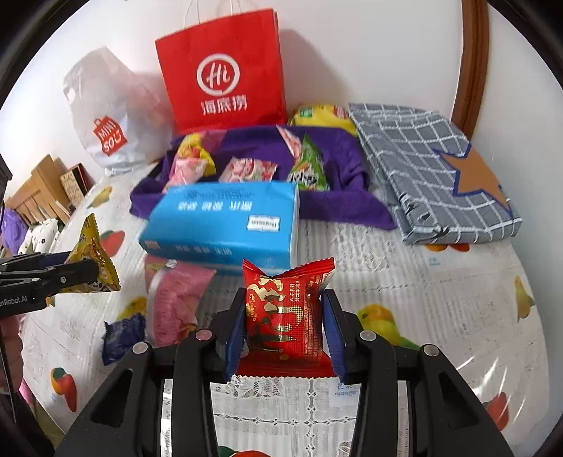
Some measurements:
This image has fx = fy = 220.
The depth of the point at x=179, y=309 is 0.148 m.
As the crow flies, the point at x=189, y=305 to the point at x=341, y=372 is 0.131 m.
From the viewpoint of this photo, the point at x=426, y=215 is 0.202 m away.
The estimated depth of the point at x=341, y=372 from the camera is 0.067 m.
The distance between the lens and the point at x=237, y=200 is 0.196 m.
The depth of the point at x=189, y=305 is 0.155 m.
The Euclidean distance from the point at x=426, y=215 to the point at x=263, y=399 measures 0.239 m.
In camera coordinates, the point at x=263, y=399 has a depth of 0.134 m.
